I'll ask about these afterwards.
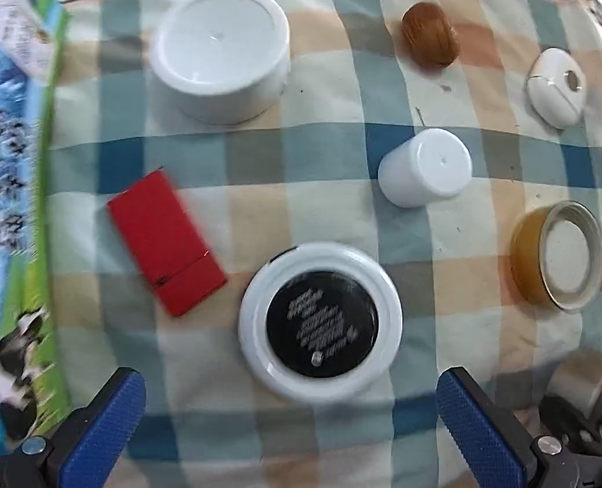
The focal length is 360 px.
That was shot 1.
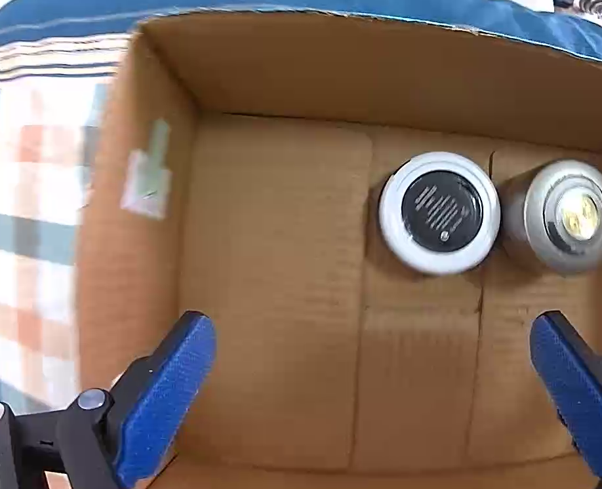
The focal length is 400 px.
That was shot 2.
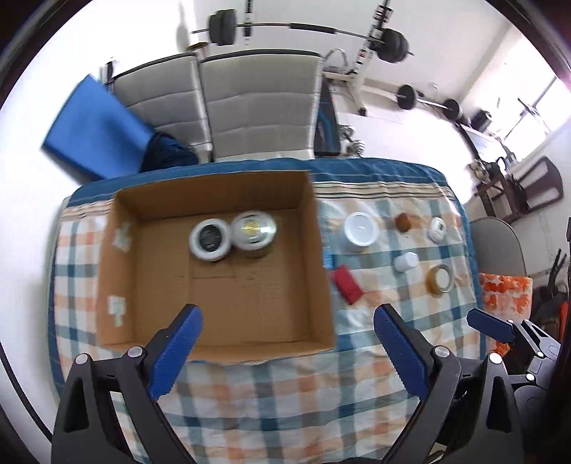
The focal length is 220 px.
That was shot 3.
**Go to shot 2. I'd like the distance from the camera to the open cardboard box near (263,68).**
19.8 cm

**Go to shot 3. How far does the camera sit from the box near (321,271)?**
29.3 cm

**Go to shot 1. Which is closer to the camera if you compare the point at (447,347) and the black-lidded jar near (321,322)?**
the black-lidded jar near (321,322)

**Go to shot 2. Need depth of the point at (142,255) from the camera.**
21.2 cm

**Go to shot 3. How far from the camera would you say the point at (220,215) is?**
39.9 cm

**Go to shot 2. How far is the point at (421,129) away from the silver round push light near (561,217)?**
10.9 cm

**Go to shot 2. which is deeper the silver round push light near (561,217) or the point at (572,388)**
the silver round push light near (561,217)

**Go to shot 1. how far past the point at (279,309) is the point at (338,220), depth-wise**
2.5 cm

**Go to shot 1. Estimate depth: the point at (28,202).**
14.1 cm

